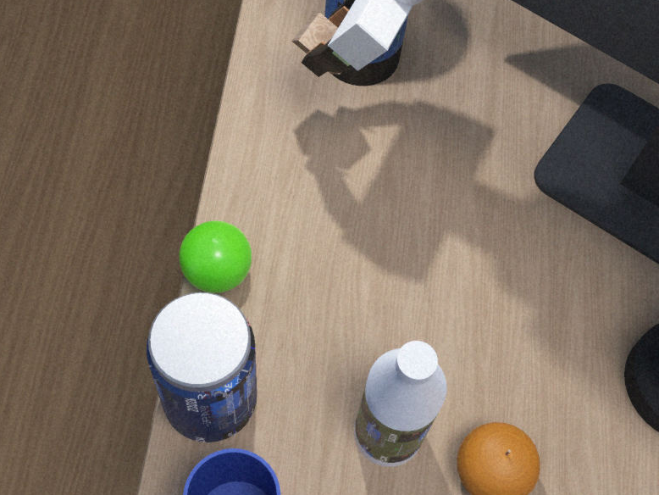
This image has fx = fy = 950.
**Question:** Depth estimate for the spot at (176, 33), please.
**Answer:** 197.4 cm

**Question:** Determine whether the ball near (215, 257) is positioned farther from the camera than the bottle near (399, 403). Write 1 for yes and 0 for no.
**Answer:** 1

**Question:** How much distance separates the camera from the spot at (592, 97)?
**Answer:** 104.7 cm

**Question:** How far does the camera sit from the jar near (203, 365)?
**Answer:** 73.2 cm

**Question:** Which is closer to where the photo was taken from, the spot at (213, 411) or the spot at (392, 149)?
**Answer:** The spot at (213, 411)

